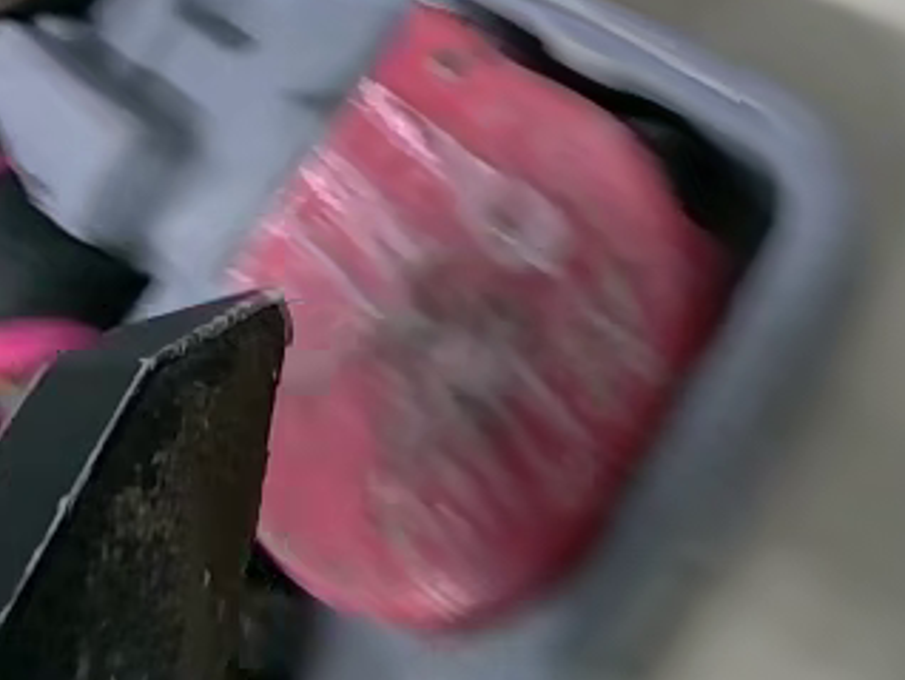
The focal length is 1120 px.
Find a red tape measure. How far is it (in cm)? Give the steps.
Location: (476, 348)
Edges: (299, 578), (599, 112)
Apparent size = sqrt((599 - 299)^2 + (578 - 112)^2) = 554 px
Actual size ≈ 5.4 cm
Depth = focal length * actual size / apparent size = 1120 * 5.4 / 554 = 10.9 cm
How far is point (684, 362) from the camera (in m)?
0.097
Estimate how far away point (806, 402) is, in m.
0.099
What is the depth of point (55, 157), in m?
0.164
